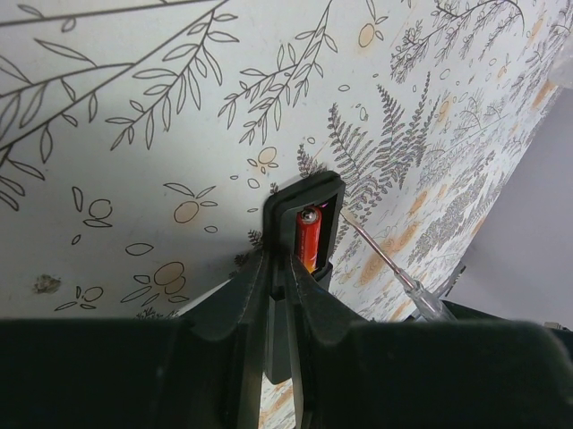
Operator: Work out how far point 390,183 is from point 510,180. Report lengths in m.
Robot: The distance of point 390,183 from point 510,180 is about 0.466 meters.
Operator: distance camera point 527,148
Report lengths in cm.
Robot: Measured from the camera, point 527,148 is 53.0 centimeters away.
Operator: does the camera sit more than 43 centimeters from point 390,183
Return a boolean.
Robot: false
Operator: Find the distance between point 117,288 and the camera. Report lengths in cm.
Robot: The distance from the camera to point 117,288 is 10.6 centimeters.
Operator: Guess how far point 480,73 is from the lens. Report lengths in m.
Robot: From the lens, point 480,73 is about 0.218 meters away.
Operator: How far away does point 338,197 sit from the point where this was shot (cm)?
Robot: The camera sees point 338,197 at a depth of 15.2 centimeters.
